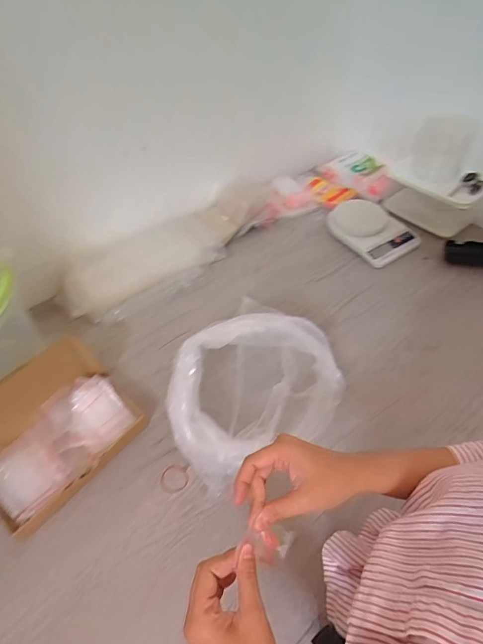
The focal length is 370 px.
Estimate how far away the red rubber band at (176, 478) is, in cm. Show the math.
Edge pixels: (174, 464), (174, 494)
True size ≈ 4.1 cm
Size in the image = 494 - 464 = 30 px
Distance = focal length × true size / size in the image = 370 × 4.1 / 30 = 50.6 cm
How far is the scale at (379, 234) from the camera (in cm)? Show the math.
Edge pixels: (336, 206), (402, 256)
True size ≈ 17.3 cm
Size in the image = √((402 - 336)² + (256 - 206)²) = 83 px
Distance = focal length × true size / size in the image = 370 × 17.3 / 83 = 77.1 cm
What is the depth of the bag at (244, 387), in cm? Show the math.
Edge pixels: (172, 435), (329, 342)
True size ≈ 24.2 cm
Size in the image = √((329 - 172)² + (435 - 342)²) = 182 px
Distance = focal length × true size / size in the image = 370 × 24.2 / 182 = 49.2 cm
